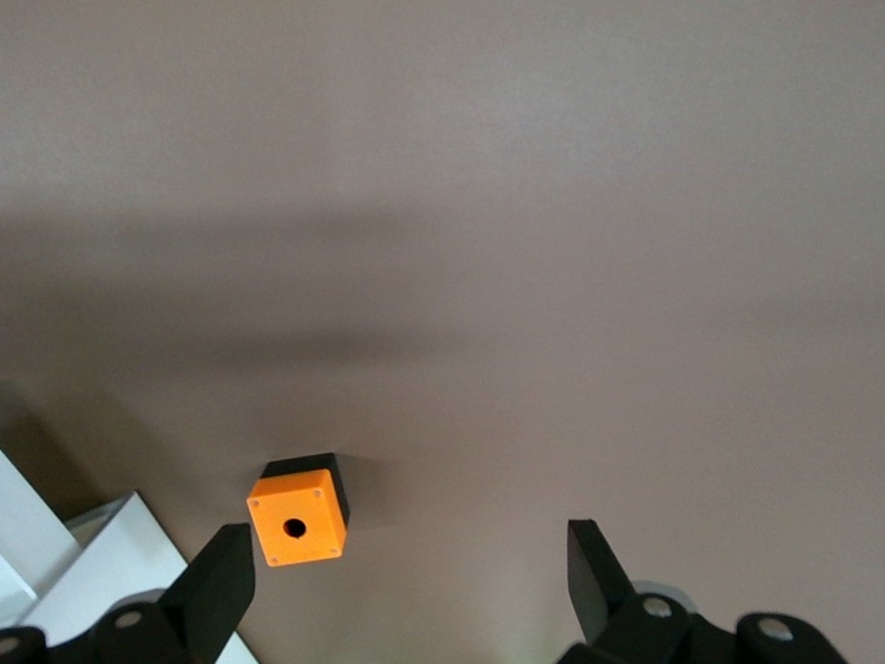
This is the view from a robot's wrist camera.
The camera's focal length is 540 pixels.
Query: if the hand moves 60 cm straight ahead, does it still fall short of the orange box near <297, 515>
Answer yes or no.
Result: No.
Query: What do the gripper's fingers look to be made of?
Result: Black plastic or coated metal
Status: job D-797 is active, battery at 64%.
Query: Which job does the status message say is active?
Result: D-797
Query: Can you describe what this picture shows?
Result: A small orange and black box with a round hole in its face sits on a plain greyish-brown surface, with black gripper fingers at the bottom edge and white panels in the lower left corner.
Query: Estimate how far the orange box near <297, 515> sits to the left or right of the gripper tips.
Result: That's 12.3 cm left.
